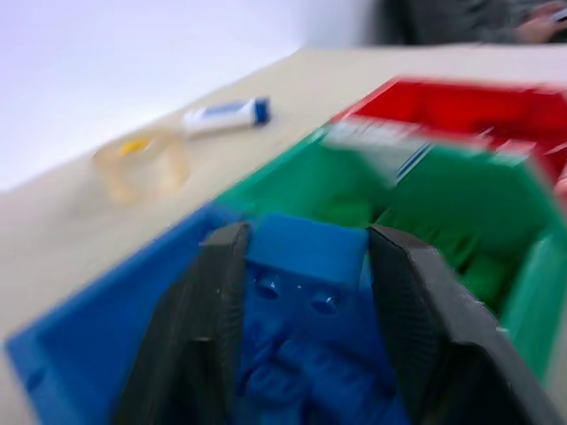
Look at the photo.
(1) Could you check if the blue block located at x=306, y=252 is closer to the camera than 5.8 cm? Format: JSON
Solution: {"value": false}
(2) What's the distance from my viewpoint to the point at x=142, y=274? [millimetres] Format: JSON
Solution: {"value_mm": 184}
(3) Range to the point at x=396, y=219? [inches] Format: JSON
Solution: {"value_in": 10.5}
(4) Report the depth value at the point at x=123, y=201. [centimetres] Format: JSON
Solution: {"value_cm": 41.2}
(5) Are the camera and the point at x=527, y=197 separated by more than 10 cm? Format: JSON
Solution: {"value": true}
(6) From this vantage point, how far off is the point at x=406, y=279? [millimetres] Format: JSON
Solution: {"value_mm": 71}
